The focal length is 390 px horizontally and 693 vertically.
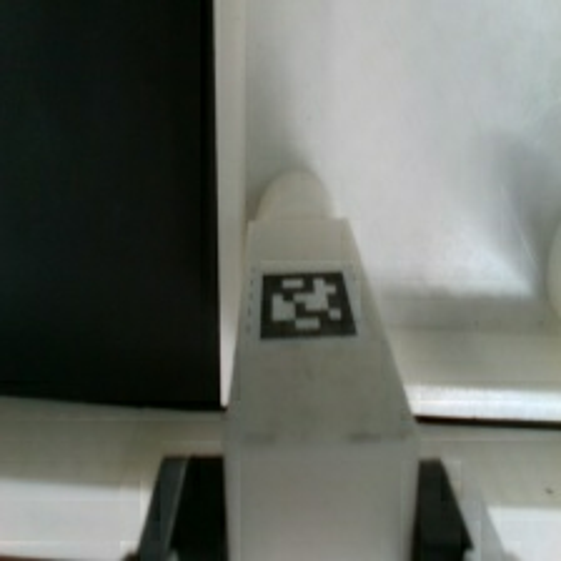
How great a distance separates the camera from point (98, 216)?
0.15m

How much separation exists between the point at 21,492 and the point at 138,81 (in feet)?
0.31

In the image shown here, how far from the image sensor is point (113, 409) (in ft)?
0.55

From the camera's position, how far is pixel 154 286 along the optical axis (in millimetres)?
158

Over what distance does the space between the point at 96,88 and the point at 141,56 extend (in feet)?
0.06

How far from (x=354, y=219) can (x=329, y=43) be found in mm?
37

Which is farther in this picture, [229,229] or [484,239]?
[484,239]

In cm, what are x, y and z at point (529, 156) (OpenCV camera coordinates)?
(9.0, -2.5, 14.6)

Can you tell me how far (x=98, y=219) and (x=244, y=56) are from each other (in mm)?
67

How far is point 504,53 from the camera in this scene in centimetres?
13.8

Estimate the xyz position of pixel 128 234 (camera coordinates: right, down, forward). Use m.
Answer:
(-0.060, -0.009, 0.153)

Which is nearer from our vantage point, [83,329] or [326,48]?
[326,48]

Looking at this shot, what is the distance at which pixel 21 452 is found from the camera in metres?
0.15

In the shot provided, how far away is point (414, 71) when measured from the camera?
0.14 m

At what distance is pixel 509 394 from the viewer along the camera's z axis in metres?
0.14

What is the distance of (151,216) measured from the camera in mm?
152

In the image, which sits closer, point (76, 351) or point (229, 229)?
point (229, 229)

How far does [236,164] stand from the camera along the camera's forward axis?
0.12 m

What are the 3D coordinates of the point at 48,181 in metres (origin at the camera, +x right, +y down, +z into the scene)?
(-0.088, -0.020, 0.148)

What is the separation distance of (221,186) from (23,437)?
10.5cm
